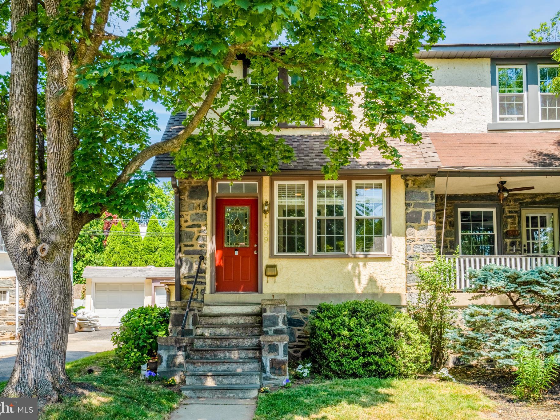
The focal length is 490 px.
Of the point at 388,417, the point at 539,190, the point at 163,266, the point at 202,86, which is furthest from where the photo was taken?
the point at 163,266

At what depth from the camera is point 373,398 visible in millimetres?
7078

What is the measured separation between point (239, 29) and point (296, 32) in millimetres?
1990

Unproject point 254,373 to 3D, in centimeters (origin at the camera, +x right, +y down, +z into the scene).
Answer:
(-43, 271, 812)

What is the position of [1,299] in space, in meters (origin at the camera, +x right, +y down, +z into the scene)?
(-10.40, 3.34, 18.36)

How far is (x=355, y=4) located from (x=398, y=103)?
2478 millimetres

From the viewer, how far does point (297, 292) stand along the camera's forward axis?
10114 millimetres

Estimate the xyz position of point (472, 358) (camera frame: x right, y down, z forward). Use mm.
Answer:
(3315, 2560, 8385)

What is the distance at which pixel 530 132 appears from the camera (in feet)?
37.3

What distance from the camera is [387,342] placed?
8616 millimetres

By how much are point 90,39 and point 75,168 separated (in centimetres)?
181

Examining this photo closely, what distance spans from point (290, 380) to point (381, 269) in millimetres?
3075

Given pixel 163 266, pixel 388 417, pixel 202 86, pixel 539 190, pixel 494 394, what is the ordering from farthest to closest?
pixel 163 266 → pixel 539 190 → pixel 202 86 → pixel 494 394 → pixel 388 417

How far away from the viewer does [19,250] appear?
6.70 m

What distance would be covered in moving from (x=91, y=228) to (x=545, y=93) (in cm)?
2454

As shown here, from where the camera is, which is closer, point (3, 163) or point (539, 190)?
point (3, 163)

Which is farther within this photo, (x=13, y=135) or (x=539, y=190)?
(x=539, y=190)

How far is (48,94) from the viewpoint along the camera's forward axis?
693cm

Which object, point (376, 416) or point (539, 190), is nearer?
point (376, 416)

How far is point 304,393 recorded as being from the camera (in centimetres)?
745

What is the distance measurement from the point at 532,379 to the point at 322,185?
5.31 m

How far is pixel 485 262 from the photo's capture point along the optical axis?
34.6 ft

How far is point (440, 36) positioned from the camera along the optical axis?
27.4 ft
